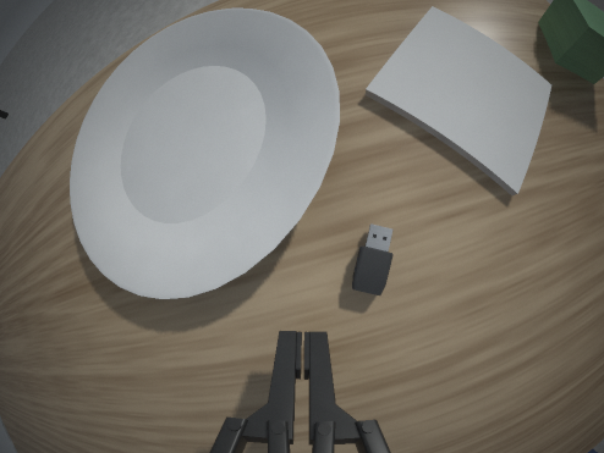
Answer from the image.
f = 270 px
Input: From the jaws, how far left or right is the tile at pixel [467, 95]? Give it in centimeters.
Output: Looks like 10.0 cm to the right.
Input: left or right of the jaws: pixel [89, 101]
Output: The answer is left.
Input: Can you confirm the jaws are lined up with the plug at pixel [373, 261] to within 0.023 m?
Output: Nope
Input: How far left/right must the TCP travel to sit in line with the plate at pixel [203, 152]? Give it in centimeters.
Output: Looks like 6.2 cm to the left.
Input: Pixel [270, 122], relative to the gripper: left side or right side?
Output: I'm going with left.
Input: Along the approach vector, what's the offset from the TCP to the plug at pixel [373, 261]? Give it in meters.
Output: 0.030 m or so.
